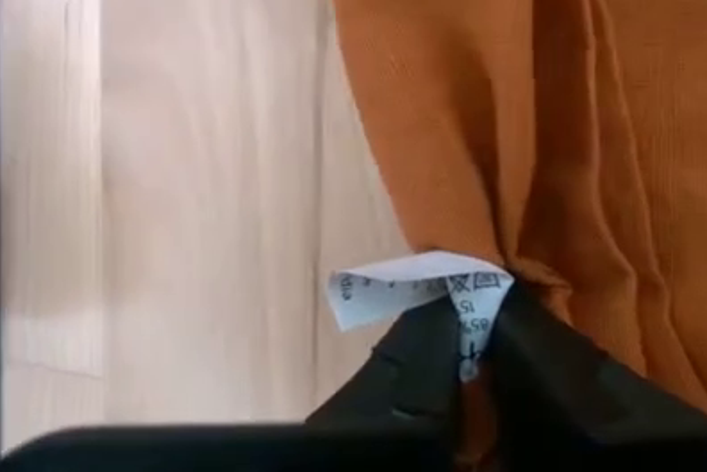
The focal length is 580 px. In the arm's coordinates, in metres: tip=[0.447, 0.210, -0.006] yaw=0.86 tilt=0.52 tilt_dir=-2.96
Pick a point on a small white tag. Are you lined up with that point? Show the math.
Small white tag: pixel (420, 294)
Spot straight below the gripper: (479, 300)
Error right in the image ~ -0.004 m
Error up in the image ~ 0.005 m
Image right, in the arm's axes = (cos(yaw), sin(yaw)) = (cos(0.86), sin(0.86)) = (0.652, 0.758)
Image up, in the arm's axes = (-sin(yaw), cos(yaw)) = (-0.758, 0.652)
Move = error right * image right + error up * image up = -0.004 * (0.652, 0.758) + 0.005 * (-0.758, 0.652) = (-0.006, 0.000) m
Target = tip + move = (0.447, 0.210) + (-0.006, 0.000) = (0.441, 0.210) m
Distance to move = sqrt((-0.006)**2 + 0.000**2) = 0.006 m
Lined up (within 0.02 m)? 0.006 < 0.02, so yes
